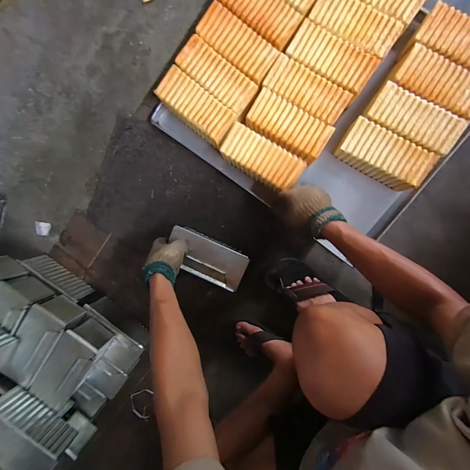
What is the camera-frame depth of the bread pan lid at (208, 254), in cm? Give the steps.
Edges: (168, 239), (244, 273)
Actual size parallel to the image plane ≈ 20.5 cm
Size in pixels = √((244 − 168)² + (273 − 239)²) = 83 px
Focal length ≈ 230 px
Distance from the camera = focal length × actual size / size in pixels = 230 × 20.5 / 83 = 56.8 cm
